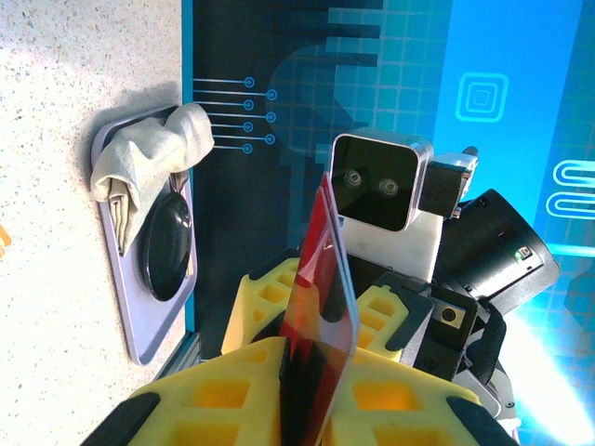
From the camera's point of view, how much farther is the grey tray at (x=140, y=306) than the red card at (x=321, y=269)?
Answer:
37.6 centimeters.
What's the straight distance from the black dish at (x=167, y=247) over to the cloth at (x=148, y=158)?
Answer:
17.2 centimeters.
Depth of point (x=138, y=62) from the viewer?
Answer:
41.9 centimeters.
So is the cloth at (x=148, y=158) further from the camera than 19 centimeters, would you say? Answer yes or no.
Answer:
Yes.
How much distance separates the camera from point (x=128, y=190)?
Answer:
33.5 centimeters.
Which one is closer up, point (x=283, y=121) or the black dish at (x=167, y=247)?
Answer:
The black dish at (x=167, y=247).
How far from the camera would you say point (x=486, y=381) is?
Answer:
24.1 centimeters.
